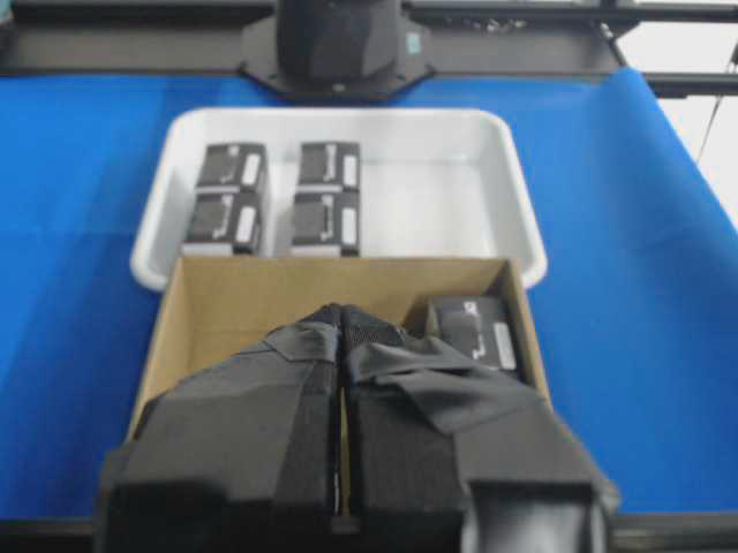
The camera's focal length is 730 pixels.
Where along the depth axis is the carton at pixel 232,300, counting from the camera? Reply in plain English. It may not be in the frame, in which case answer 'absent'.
The carton at pixel 232,300 has a depth from the camera of 495 mm.
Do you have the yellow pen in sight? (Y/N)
N
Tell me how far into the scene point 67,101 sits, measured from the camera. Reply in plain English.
Point 67,101 is at a depth of 740 mm.
